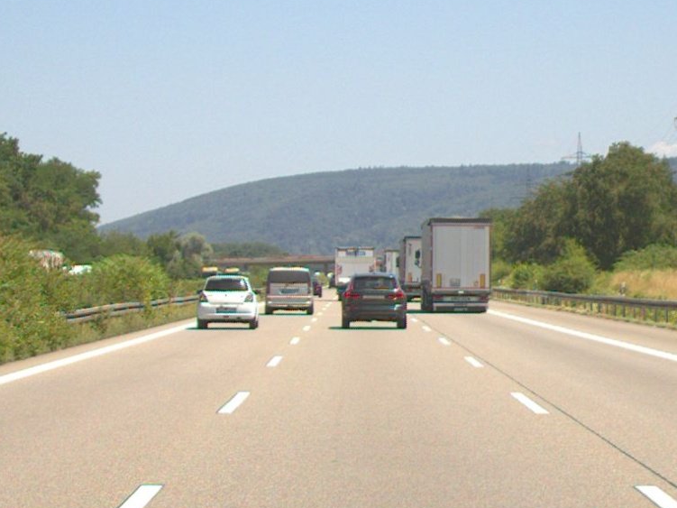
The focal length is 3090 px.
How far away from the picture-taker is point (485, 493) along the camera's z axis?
21.6 metres

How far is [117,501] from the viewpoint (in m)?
20.6

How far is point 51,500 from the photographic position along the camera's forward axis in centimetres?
2051

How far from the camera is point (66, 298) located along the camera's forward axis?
5817cm

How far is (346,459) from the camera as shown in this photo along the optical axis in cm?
2520

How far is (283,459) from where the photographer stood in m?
25.2
